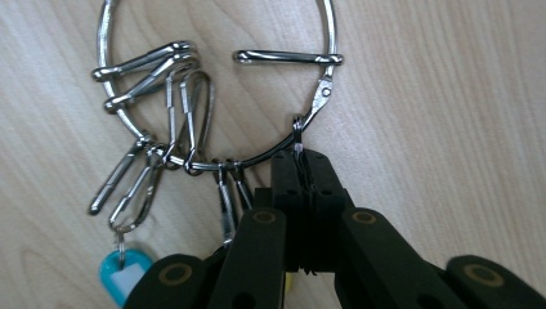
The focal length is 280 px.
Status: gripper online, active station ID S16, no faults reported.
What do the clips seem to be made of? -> The clips seem to be made of shiny metal.
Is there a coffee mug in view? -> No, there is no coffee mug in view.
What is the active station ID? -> The active station ID is S16.
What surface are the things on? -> They are on a light surface with a wood-grain look.
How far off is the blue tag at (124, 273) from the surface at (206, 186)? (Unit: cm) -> Around 5.1 cm.
